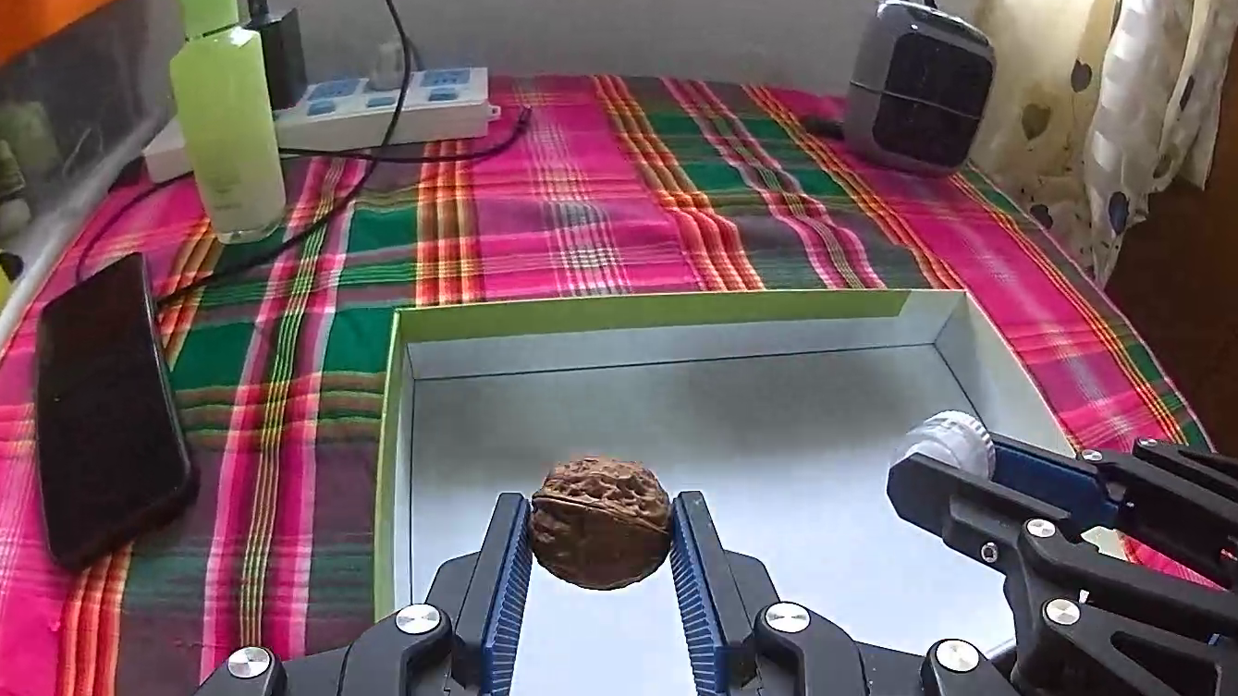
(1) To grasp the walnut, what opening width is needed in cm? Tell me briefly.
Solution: 2.8 centimetres
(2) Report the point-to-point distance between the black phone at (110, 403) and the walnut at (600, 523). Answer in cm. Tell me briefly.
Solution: ~20.5 centimetres
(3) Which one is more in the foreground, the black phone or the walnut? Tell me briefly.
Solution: Closer: the walnut
